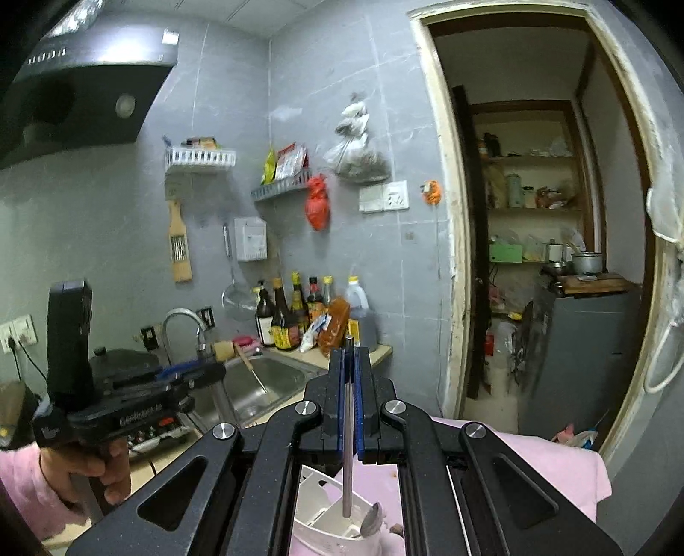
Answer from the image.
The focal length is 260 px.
Operator: farther from camera: the surface at (232,379) than the surface at (335,292)?
Robot: no
Operator: What's the distance between the surface at (390,412) and the surface at (232,379), in millimeters? Roughly is fine. Write numbers in words.
Robot: eight hundred eighty-one millimetres
Operator: Camera distance of the surface at (390,412), in millimeters? Roughly is fine. Write numbers in words.
Robot: seventy-six millimetres
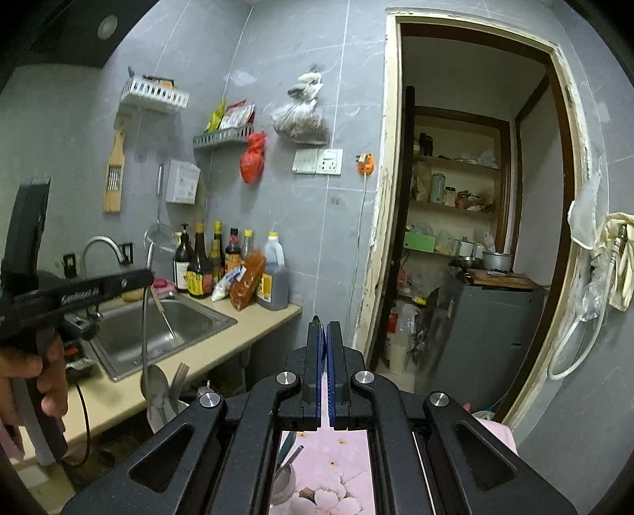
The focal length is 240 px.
Operator: farther from camera: the surface at (464,146) than the pink flowered tablecloth located at (329,467)?
Robot: yes
Operator: What's the distance between the pink flowered tablecloth located at (329,467) and the surface at (464,146), in millimeters? Roughly is fine. Write numbers in words.
Robot: two thousand one hundred eighty-nine millimetres
Operator: Camera distance of the surface at (434,94), in millimeters? Roughly is fine. Write numbers in words.
Robot: one thousand four hundred forty-five millimetres
